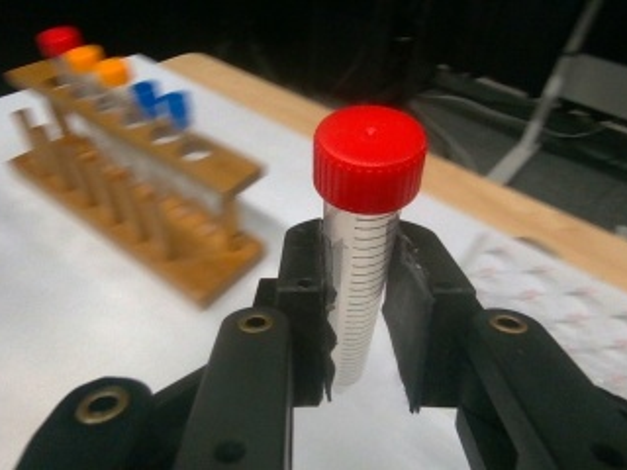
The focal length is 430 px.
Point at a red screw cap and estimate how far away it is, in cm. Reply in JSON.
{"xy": [369, 151], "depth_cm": 6.5}
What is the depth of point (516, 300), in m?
0.230
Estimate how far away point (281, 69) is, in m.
1.604
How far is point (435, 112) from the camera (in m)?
1.839
